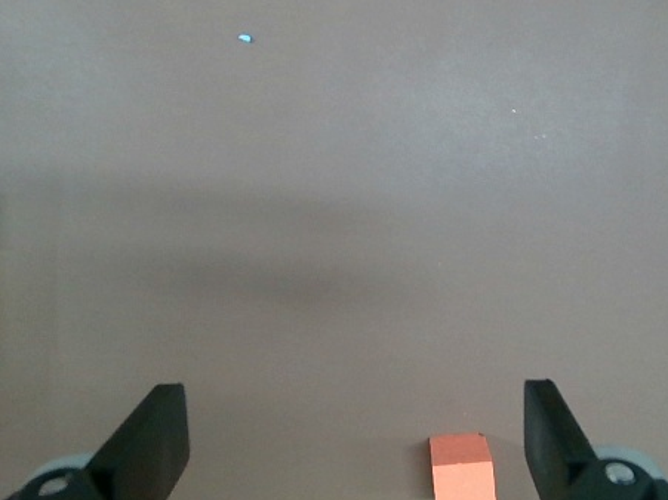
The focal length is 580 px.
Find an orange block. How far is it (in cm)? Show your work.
Location: (465, 487)
Endpoints: (433, 480), (493, 475)
Span in the image = √((493 − 433)² + (480 − 475)²) = 60 px
Actual span ≈ 6.0 cm
Distance = focal length × actual span ÷ span in the image = 580 × 6.0 ÷ 60 = 58.0 cm
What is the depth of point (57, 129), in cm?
59.7
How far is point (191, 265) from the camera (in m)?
0.61
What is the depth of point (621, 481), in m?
0.10
